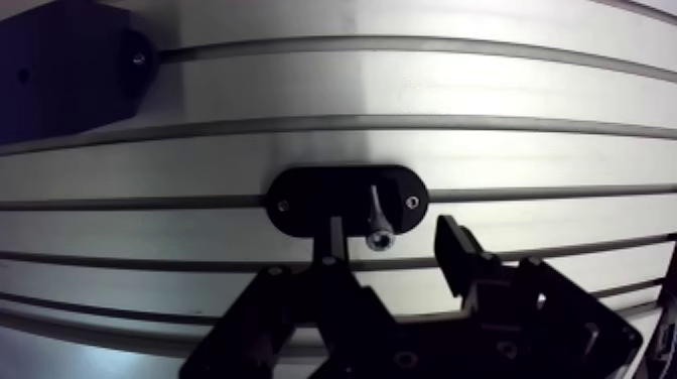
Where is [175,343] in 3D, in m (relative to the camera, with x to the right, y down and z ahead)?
(-0.126, 0.127, 0.294)

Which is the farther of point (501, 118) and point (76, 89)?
point (501, 118)

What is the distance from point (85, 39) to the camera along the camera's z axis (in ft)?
0.556

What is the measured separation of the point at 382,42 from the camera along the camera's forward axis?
22.7cm

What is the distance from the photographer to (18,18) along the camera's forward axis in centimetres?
15.0

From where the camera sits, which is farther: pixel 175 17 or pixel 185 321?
pixel 185 321

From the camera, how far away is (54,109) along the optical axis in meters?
0.166

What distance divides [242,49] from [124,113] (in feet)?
0.282

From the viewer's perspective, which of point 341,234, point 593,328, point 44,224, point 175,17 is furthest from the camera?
point 44,224

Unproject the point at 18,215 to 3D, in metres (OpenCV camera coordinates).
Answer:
(-0.270, 0.019, 0.263)

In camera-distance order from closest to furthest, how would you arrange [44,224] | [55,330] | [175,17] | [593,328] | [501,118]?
[593,328] < [175,17] < [501,118] < [44,224] < [55,330]

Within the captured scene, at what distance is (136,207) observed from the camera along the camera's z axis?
26.2 cm

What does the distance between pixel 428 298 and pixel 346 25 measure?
201 mm

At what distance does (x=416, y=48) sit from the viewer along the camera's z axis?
0.227 meters

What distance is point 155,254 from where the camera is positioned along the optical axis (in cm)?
26.9

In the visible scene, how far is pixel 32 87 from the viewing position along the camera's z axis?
16.2cm

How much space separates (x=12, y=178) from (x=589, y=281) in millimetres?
509

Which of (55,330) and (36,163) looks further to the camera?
(55,330)

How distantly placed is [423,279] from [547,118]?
0.483 feet

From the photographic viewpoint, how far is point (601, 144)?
0.779 feet

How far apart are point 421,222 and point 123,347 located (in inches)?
10.64

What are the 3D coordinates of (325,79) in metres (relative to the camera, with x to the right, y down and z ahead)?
(0.001, -0.070, 0.230)

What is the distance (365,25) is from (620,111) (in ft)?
0.677
